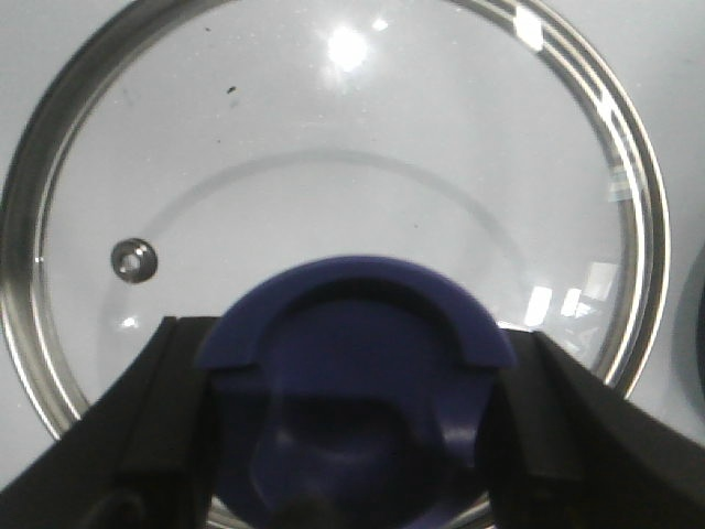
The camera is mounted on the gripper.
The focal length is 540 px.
> Estimate the distance between the camera and pixel (1,209). Report lengths in m.
0.172 meters
> Estimate the distance between the camera and pixel (510,457). Report lengths in m.
0.084 meters
> Estimate the distance between the camera and pixel (112,479). Report lengths in m.
0.070 meters
> Estimate the distance between the camera and pixel (202,23). Report lengths in m.
0.190 meters
> Estimate the distance between the camera and pixel (685,482). Report lengths in m.
0.066 meters
> Estimate the distance between the camera and pixel (42,237). Report lengths in m.
0.182 meters
> Could you estimate how far pixel (430,162) is from the camera, in m?
0.203 meters
